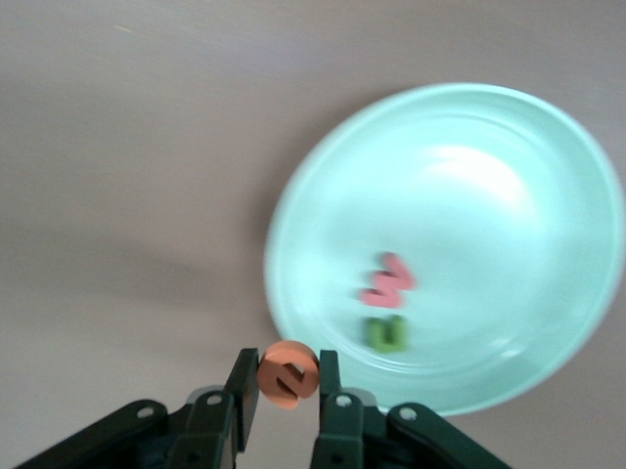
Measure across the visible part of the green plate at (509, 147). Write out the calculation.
Physical size ~ 20.1 cm
Opposite edges: (319, 142), (580, 348)
Apparent size = sqrt((580 - 319)**2 + (348 - 142)**2) = 333 px
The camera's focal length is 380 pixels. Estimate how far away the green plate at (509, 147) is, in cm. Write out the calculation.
Distance = focal length * physical size / apparent size = 380 * 20.1 / 333 = 22.9 cm
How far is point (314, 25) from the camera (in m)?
0.196
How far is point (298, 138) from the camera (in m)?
0.212
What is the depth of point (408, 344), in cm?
24.9
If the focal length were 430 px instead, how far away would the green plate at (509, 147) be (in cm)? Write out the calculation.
Distance = focal length * physical size / apparent size = 430 * 20.1 / 333 = 26.0 cm
